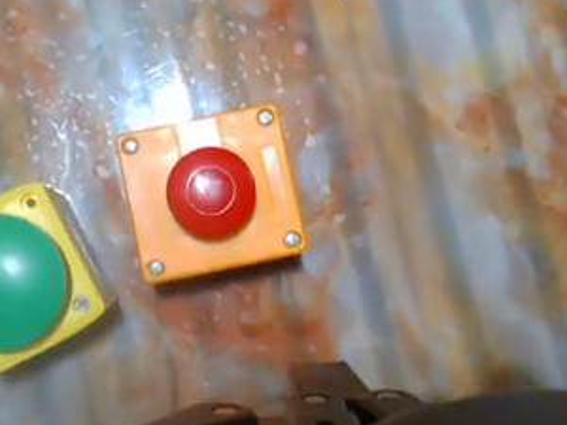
Question: How far back from the lens is the surface at x=437, y=178?
Answer: 47.2 cm

Question: Is the camera closer to the surface at x=452, y=8 than to the larger green button @ x=0, y=282? True or false?
Answer: false

Question: Can you measure the surface at x=297, y=308 to the larger green button @ x=0, y=282?
Answer: 16.7 cm

Question: From where the camera is, is the surface at x=297, y=308 the more distant one compared to the red button @ x=206, y=193? True or false?
Answer: true

Question: What's the 3D distance the surface at x=333, y=204 to the red button @ x=206, y=193?
Answer: 10.9 cm

Question: is the camera less than 70 cm away from the surface at x=494, y=297
True or false?
Answer: true

Question: What's the spatial distance between the surface at x=435, y=129 and the surface at x=437, y=178?
Answer: 2.7 cm

Question: Check whether the distance from the camera to the surface at x=435, y=129 is below 20 cm. True or false?
Answer: false

